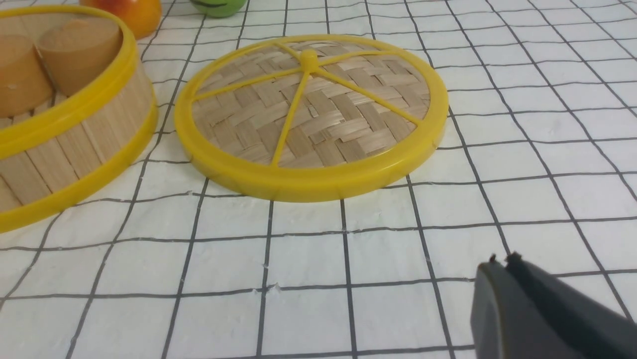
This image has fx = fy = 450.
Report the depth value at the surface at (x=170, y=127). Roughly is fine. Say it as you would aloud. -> thirty-nine centimetres
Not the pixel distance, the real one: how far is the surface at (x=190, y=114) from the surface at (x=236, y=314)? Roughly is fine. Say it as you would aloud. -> eighteen centimetres
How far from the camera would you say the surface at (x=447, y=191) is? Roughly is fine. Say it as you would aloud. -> thirty-one centimetres
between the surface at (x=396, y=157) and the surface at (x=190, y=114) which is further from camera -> the surface at (x=190, y=114)
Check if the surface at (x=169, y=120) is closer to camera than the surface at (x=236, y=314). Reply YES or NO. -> NO
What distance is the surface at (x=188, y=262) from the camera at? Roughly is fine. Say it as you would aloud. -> twenty-eight centimetres
